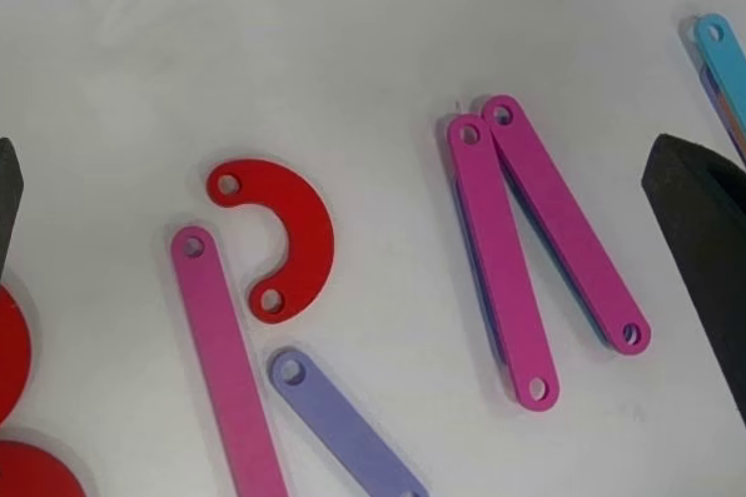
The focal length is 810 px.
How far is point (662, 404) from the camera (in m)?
0.36
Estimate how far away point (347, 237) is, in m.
0.34
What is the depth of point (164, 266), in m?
0.33
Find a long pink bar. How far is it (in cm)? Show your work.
Location: (548, 197)
Opposite edges: (490, 99), (639, 352)
Size in the image = √((639 - 490)² + (352 - 99)²) = 294 px
True size ≈ 12.9 cm
Distance = focal length × true size / size in the image = 810 × 12.9 / 294 = 35.5 cm
